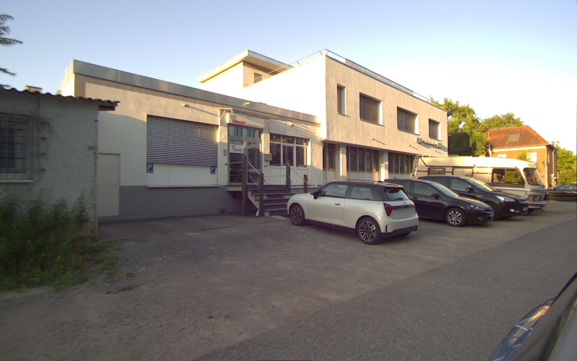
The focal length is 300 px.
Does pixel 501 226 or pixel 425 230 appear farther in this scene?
pixel 501 226

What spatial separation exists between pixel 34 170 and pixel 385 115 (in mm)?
20583

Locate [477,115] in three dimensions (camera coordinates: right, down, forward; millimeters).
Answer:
(26232, -8092, 40696)

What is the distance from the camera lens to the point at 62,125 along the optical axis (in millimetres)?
6201

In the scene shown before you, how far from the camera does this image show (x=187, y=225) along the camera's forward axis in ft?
28.2

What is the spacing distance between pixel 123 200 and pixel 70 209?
4746 mm

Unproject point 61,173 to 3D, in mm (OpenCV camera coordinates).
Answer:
(-4616, -74, 6182)

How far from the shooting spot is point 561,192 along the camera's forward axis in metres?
22.5

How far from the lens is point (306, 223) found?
30.0 feet

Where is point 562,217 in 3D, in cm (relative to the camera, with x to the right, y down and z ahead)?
(1107, 157, 1189)

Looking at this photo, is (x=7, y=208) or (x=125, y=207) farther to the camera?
(x=125, y=207)

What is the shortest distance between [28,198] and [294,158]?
38.6 ft

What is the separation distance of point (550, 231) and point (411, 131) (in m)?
17.0

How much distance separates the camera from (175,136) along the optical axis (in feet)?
38.1

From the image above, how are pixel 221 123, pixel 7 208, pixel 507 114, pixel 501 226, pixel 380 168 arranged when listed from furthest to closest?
pixel 507 114 > pixel 380 168 > pixel 221 123 > pixel 501 226 > pixel 7 208

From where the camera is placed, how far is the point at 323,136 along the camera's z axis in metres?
17.3

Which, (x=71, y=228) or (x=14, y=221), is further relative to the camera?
(x=71, y=228)

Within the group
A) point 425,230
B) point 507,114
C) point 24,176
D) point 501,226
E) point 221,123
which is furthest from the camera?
point 507,114

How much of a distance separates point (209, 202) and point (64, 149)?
21.5ft

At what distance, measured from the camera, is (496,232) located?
8.62 m

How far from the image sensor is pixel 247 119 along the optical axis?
45.0 feet

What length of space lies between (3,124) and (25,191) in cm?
128

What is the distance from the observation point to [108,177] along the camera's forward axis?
9948mm
